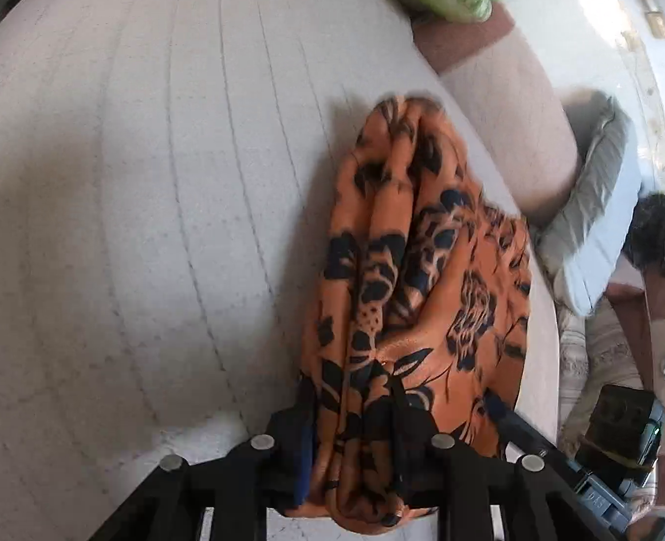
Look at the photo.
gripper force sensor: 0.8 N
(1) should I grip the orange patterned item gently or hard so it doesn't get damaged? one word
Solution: Gently
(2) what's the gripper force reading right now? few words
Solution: 0.8 N
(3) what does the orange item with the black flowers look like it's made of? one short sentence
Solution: It looks like it's made of thin, soft fabric.
(4) The grey pillow at <594, 206> — depth? I need it in inches.
Solution: 18.7
(5) What's nearer the camera in this picture, the spot at <127, 215> or point <266, 52>?
Solution: spot at <127, 215>
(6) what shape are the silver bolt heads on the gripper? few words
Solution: round
(7) In the actual world, the spot at <127, 215> is how far from the grey pillow at <594, 206>? I need it in inches.
Solution: 30.1
